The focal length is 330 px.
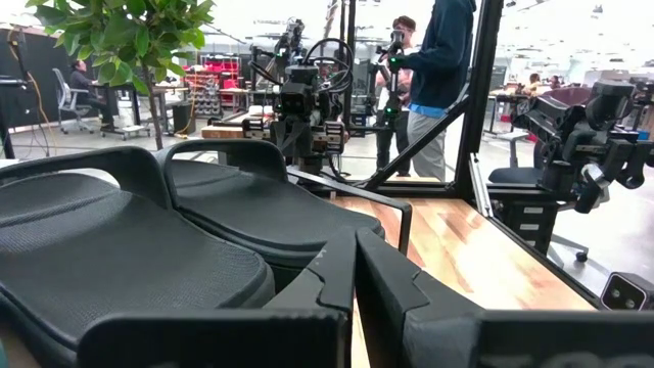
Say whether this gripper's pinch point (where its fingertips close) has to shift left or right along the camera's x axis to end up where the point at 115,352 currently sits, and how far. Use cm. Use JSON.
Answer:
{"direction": "left", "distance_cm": 3.2}

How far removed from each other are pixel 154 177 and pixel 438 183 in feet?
2.40

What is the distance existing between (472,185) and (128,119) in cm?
571.9

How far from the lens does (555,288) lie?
0.45 metres

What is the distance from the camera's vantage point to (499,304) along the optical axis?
413 mm

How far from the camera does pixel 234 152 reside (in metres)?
0.26

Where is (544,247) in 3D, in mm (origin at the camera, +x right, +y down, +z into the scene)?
(535, 152, 817)

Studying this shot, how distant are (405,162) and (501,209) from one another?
0.26 m

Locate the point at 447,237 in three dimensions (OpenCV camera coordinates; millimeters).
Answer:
(211, 91, 592)

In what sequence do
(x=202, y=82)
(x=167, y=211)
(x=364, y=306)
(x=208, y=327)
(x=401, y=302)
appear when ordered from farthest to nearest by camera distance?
(x=202, y=82) → (x=167, y=211) → (x=364, y=306) → (x=401, y=302) → (x=208, y=327)

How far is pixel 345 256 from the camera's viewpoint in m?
0.08

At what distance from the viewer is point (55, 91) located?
4530 mm

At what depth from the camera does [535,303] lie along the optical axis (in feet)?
1.37

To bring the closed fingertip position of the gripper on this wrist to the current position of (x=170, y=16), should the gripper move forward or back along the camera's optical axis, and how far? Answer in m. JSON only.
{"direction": "forward", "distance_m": 0.342}

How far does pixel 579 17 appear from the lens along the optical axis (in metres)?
3.81

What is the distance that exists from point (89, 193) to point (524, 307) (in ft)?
1.55

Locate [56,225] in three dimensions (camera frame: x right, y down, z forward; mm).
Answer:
(-164, 23, 196)

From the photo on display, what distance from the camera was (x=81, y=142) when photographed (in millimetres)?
4557

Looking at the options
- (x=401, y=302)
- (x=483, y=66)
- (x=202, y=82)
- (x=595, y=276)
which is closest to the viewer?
(x=401, y=302)

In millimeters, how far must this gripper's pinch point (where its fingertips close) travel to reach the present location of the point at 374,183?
695

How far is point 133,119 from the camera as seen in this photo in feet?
16.90

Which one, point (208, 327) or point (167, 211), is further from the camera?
point (167, 211)

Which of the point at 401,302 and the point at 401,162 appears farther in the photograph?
the point at 401,162

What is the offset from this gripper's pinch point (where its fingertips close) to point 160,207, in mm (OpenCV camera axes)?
(-122, -6, 110)

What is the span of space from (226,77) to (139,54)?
4.97 metres

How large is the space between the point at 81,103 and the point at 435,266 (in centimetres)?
588.4

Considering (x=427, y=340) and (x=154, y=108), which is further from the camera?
(x=154, y=108)
